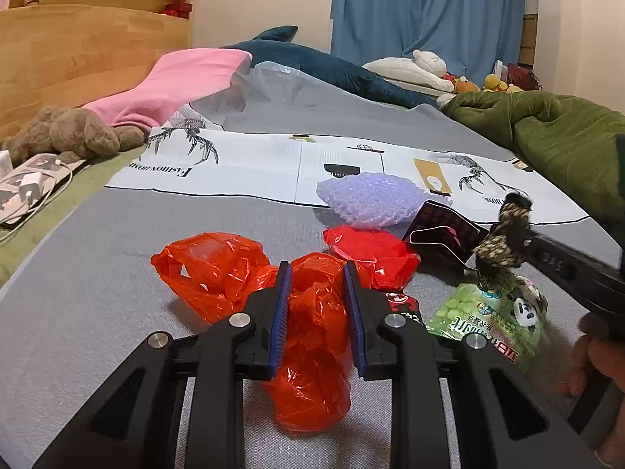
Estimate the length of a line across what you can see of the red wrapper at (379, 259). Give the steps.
Physical size ~ 7.6 cm
Edges: (342, 225), (406, 285)
Size in the image = sqrt((406 - 342)**2 + (285 - 225)**2) = 88 px
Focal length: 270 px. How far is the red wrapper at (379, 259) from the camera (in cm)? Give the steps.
Depth = focal length * physical size / size in the image = 270 * 7.6 / 88 = 23.3 cm
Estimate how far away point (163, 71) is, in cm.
76.5
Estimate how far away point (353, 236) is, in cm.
22.6
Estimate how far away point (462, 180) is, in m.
0.460
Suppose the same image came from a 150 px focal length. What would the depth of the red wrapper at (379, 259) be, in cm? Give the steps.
Depth = focal length * physical size / size in the image = 150 * 7.6 / 88 = 13.0 cm
